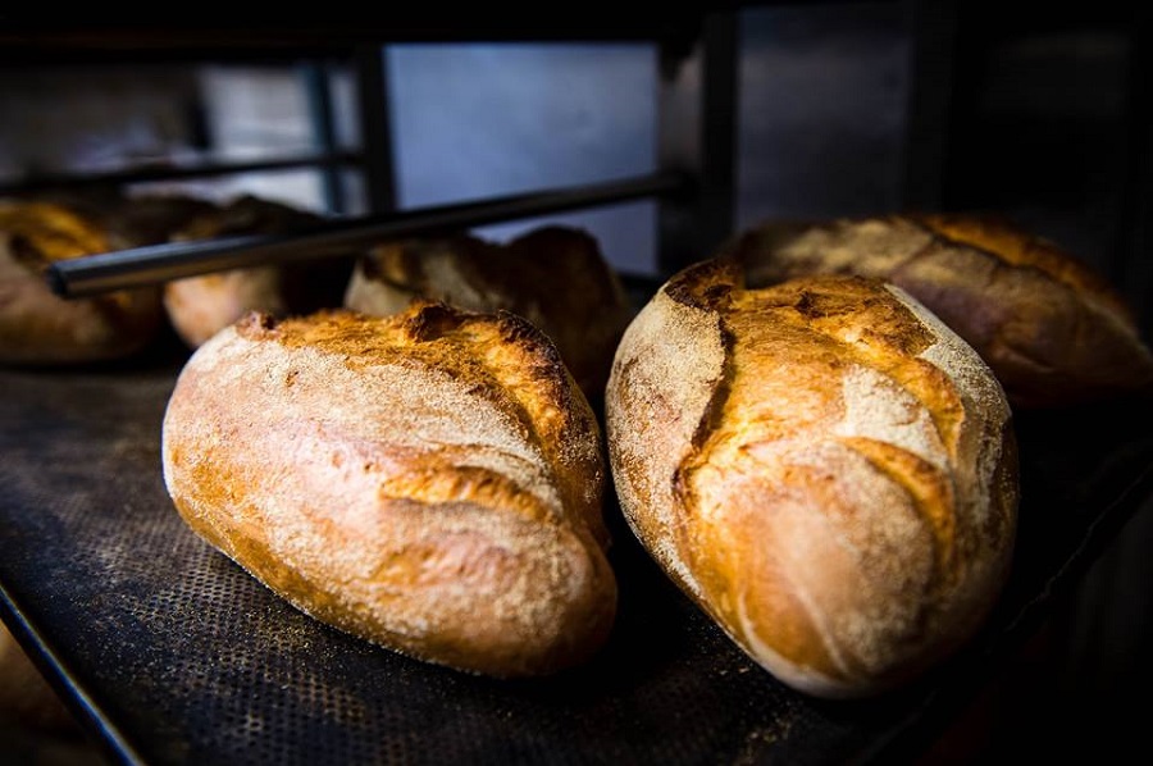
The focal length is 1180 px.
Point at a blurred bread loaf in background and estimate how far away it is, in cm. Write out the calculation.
Pixel: (509, 285)
Endpoints: (360, 259), (629, 313)
Apparent size = √((629 − 360)² + (313 − 259)²) = 274 px
Physical size ≈ 18.3 cm
Depth = focal length × physical size / apparent size = 1180 × 18.3 / 274 = 78.8 cm
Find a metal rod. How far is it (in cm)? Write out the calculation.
Pixel: (332, 235)
Endpoints: (50, 281), (691, 183)
Apparent size = √((691 − 50)² + (281 − 183)²) = 648 px
Physical size ≈ 41.5 cm
Depth = focal length × physical size / apparent size = 1180 × 41.5 / 648 = 75.6 cm
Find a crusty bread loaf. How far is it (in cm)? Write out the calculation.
Pixel: (401, 479)
Endpoints: (178, 379), (613, 579)
Apparent size = √((613 − 178)² + (579 − 379)²) = 479 px
Physical size ≈ 22.2 cm
Depth = focal length × physical size / apparent size = 1180 × 22.2 / 479 = 54.7 cm
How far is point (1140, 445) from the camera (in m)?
0.699
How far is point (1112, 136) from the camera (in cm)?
88.9
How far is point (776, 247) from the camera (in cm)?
79.6
